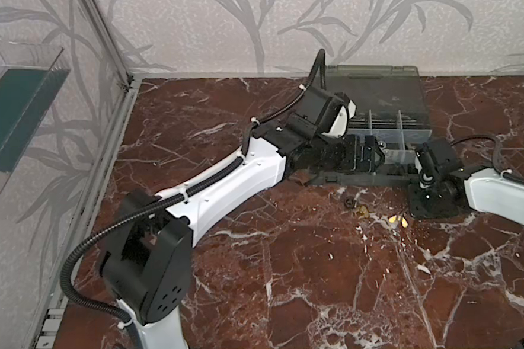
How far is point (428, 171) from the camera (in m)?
0.81
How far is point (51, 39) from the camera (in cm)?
95.7
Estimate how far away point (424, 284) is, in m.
0.87
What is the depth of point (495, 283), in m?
0.88
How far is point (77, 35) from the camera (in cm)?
105.6
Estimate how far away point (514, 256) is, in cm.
91.3
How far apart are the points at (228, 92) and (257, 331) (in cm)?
63.2
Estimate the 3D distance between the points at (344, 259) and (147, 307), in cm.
50.7
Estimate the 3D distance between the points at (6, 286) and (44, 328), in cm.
11.0
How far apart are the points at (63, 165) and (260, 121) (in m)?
0.60
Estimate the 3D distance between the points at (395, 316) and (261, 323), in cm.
25.4
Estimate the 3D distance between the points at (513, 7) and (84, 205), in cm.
116.8
